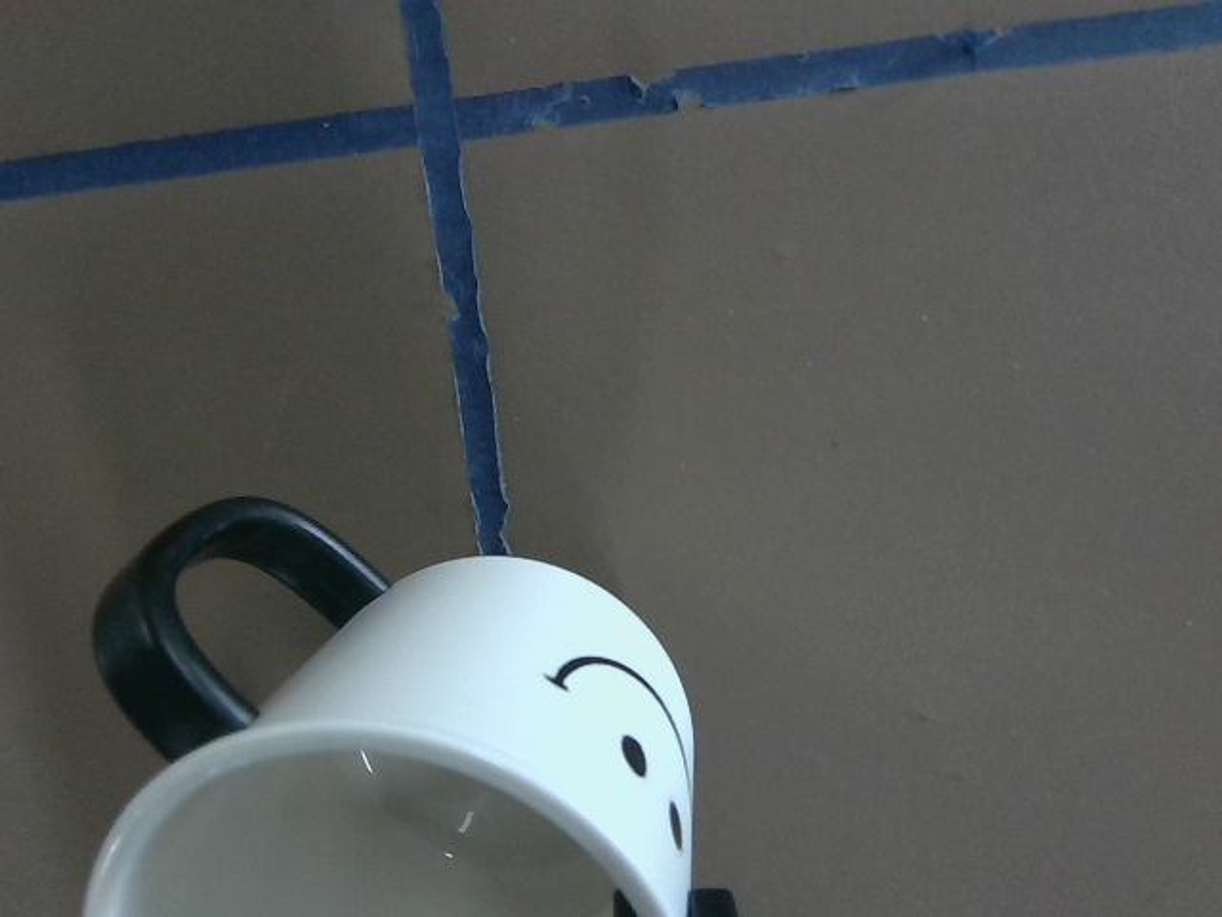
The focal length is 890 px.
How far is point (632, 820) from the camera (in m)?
0.13
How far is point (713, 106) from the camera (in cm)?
21.0
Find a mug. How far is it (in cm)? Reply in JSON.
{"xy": [478, 753], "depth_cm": 11.4}
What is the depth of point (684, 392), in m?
0.22
